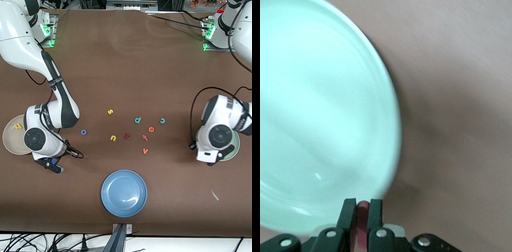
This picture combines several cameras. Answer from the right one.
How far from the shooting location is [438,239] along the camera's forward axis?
114 millimetres

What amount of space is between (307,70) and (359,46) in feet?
0.174

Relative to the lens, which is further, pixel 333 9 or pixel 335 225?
pixel 333 9

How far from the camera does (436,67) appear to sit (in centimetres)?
18.7

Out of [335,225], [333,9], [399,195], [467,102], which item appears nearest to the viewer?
[335,225]

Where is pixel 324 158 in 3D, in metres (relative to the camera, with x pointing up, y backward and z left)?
(-0.028, -0.218, 0.053)

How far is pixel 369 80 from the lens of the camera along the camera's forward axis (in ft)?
0.619

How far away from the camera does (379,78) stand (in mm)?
175

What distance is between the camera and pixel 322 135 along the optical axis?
0.700 ft

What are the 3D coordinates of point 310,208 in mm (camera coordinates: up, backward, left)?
(-73, -225, 67)

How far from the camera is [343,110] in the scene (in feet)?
0.669

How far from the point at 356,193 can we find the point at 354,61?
105mm

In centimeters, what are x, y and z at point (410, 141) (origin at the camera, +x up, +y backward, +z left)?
(-1.2, -20.5, -1.9)

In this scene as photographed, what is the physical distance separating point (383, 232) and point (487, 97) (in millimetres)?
121

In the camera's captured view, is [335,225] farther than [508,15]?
No

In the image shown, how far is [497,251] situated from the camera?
21.4cm

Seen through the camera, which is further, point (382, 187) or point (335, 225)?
point (382, 187)

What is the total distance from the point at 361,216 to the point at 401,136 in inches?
2.95

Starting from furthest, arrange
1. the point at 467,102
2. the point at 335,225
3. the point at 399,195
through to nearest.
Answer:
the point at 399,195 → the point at 467,102 → the point at 335,225

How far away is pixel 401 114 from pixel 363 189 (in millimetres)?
67

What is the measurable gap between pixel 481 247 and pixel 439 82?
0.466ft

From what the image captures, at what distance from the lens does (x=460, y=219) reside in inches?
8.43

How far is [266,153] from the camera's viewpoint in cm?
22.9
